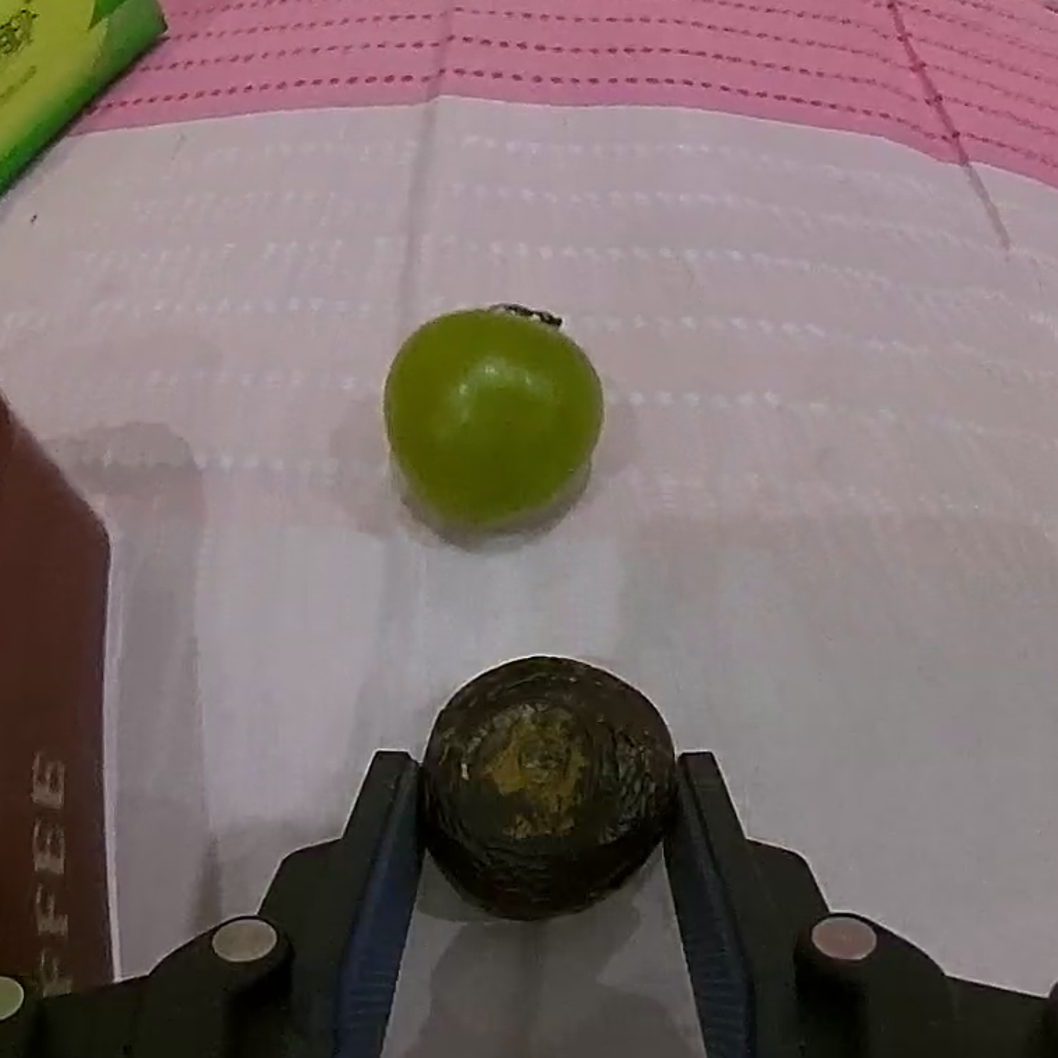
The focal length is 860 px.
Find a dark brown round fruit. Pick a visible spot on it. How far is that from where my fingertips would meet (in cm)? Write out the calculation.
Where the fingertips would meet: at (543, 781), depth ≈ 13.1 cm
Dark brown round fruit: at (547, 757), depth ≈ 11.4 cm
Ahead = object depth − fingertip depth = 11.4 − 13.1 = -1.7 cm
Right of the fingertips ≈ 0.1 cm
Down from the fingertips ≈ -0.8 cm
Straight-line distance = √(ahead² + right² + down²) = √((-1.7)² + 0.1² + (-0.8)²) = 1.9 cm
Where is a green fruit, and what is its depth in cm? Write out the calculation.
Location: (492, 406)
Edge pixels: (386, 429), (602, 405)
Apparent span = √((602 − 386)² + (429 − 405)²) = 217 px
Real span ≈ 3.6 cm
Depth = focal length × real span ÷ apparent span = 860 × 3.6 ÷ 217 = 14.3 cm
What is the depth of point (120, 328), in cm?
17.8
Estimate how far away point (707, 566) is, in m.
0.15
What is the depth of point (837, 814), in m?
0.14
